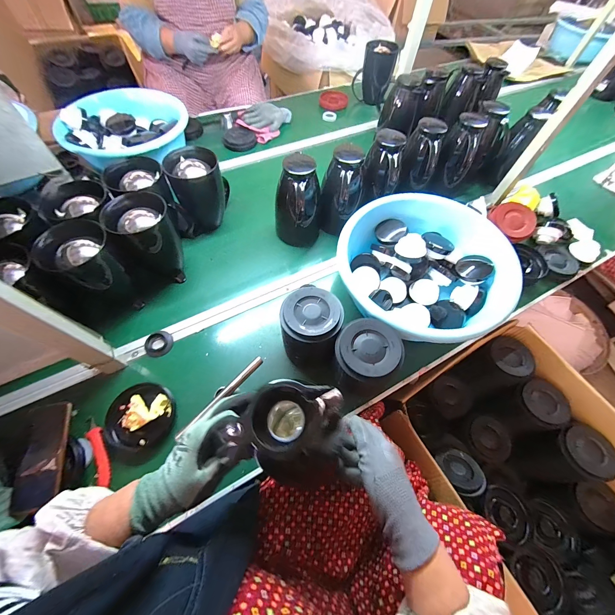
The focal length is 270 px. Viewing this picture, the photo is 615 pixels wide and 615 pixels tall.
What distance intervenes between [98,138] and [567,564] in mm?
1615

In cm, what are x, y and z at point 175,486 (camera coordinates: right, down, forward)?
(-14.1, 19.2, 28.9)

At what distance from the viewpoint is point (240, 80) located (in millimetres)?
1057

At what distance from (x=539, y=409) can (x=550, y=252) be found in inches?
17.05

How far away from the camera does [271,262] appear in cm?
74.3

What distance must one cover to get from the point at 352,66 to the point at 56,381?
1439 millimetres

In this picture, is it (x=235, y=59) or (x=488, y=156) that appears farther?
(x=235, y=59)

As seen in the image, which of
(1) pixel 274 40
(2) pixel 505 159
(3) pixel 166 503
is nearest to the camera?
(3) pixel 166 503

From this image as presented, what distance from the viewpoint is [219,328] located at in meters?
0.63

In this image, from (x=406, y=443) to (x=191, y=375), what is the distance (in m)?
0.47

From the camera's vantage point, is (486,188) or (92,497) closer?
(92,497)

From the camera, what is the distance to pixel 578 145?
4.030 ft

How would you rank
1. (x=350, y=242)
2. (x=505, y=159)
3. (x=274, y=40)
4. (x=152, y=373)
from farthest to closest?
(x=274, y=40) → (x=505, y=159) → (x=350, y=242) → (x=152, y=373)

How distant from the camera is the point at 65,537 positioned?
0.25 meters

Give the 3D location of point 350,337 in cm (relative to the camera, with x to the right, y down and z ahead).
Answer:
(7.8, 5.5, 49.7)

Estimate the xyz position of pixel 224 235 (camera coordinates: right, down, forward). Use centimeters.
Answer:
(-23.2, -20.3, 75.8)

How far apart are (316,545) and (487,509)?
500mm

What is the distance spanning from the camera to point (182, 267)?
2.200ft

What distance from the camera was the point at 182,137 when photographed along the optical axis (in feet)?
2.62

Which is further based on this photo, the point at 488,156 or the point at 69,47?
the point at 69,47

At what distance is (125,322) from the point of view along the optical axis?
0.61 meters

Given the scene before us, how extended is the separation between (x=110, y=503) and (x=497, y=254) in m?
0.80

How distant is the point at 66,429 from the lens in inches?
18.25
